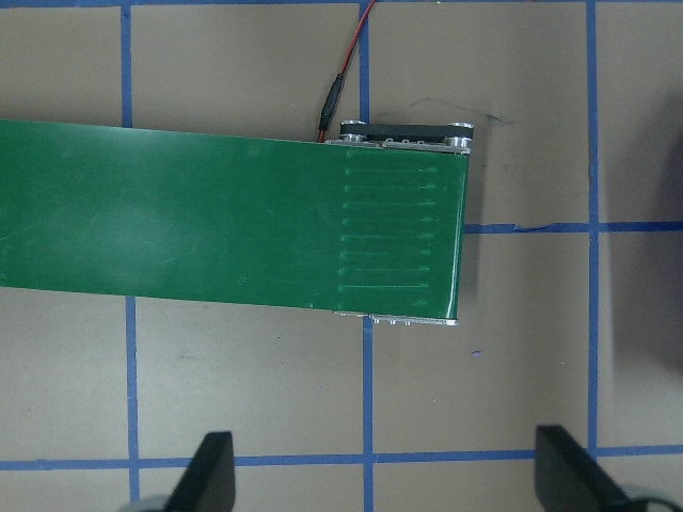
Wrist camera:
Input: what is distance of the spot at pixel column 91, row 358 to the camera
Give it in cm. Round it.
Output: 51
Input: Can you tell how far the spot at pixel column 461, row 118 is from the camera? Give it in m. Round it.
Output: 0.51
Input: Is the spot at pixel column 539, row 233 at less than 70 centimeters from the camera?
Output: yes
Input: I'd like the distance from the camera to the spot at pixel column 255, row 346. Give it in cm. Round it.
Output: 51
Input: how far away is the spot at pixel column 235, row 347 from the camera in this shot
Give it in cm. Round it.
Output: 51
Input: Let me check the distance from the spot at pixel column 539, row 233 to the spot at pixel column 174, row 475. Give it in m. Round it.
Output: 0.46
